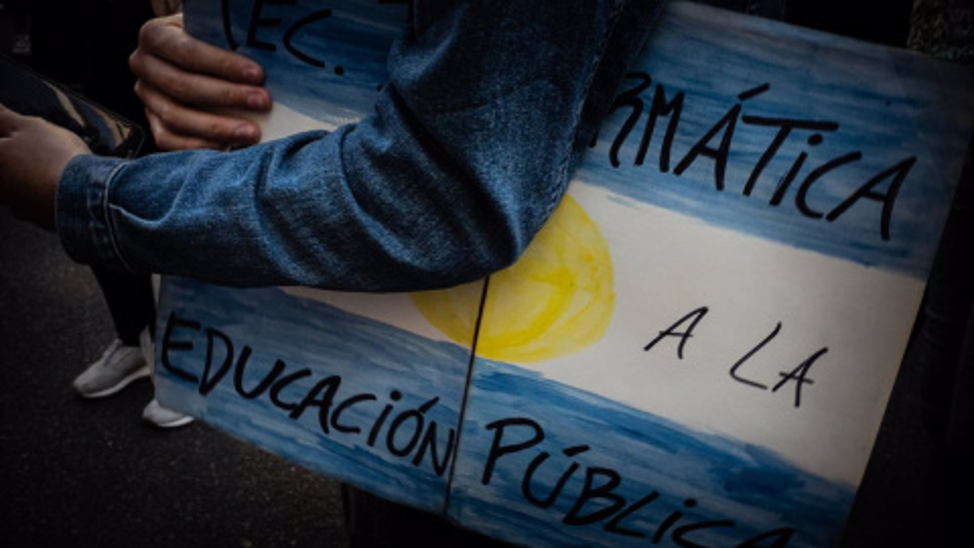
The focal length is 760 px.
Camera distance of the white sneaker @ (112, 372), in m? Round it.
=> Around 2.03 m.
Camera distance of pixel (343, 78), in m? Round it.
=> Around 0.85 m.
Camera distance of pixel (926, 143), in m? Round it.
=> Around 0.74 m.
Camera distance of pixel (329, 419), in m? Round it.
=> Around 0.92 m.
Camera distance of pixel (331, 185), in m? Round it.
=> Around 0.68 m.
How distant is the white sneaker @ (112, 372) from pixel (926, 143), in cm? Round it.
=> Best guess: 197 cm.
